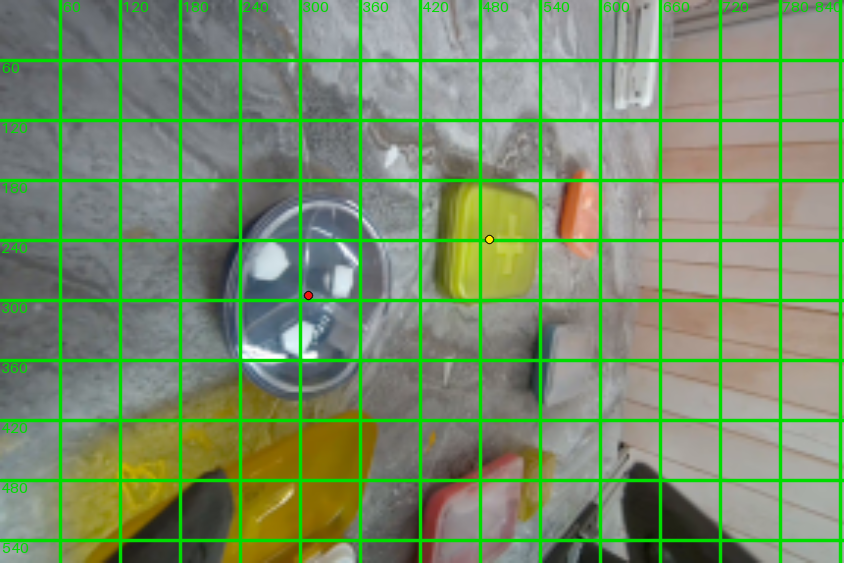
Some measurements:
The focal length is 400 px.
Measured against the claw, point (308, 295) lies left.
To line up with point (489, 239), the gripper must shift right.
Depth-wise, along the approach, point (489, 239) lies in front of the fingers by 15 cm.
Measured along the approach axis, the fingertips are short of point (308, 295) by 7 cm.
